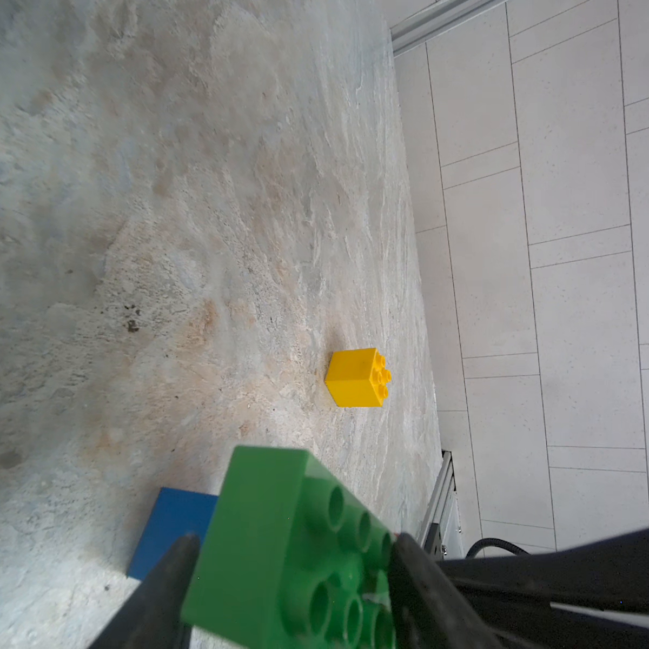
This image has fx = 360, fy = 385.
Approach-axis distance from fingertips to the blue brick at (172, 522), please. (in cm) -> 3.0 cm forward.
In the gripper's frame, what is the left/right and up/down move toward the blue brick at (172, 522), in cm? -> Go 4.5 cm left and 3.0 cm down.
